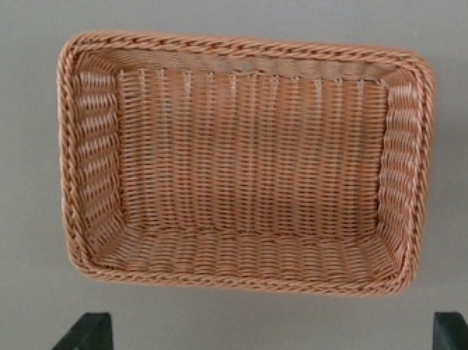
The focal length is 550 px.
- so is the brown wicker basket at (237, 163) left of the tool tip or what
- Yes
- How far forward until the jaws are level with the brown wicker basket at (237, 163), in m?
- 0.405 m
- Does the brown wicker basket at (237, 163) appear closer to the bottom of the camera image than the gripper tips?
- No
